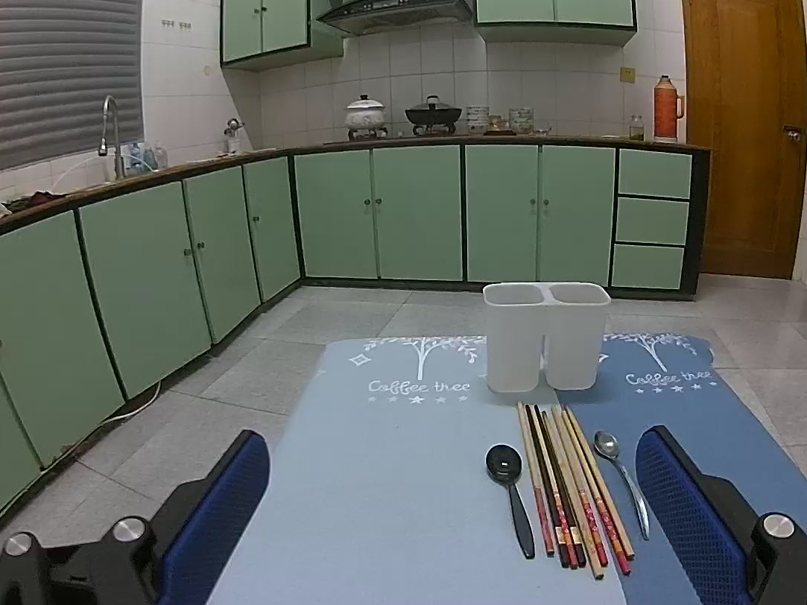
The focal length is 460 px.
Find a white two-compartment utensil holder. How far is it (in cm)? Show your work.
Pixel: (541, 322)
Opposite edges: (486, 339), (603, 334)
Size in pixels = sqrt((603 - 486)^2 + (339 - 334)^2) = 117 px
Physical size ≈ 14.4 cm
Distance from the camera = focal length * physical size / size in pixels = 460 * 14.4 / 117 = 56.6 cm
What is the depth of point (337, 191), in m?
2.298
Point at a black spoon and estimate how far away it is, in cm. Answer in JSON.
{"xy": [504, 463], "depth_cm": 43.0}
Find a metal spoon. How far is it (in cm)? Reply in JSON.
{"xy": [607, 446], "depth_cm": 44.8}
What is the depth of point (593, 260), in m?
2.161
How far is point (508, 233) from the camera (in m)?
2.202
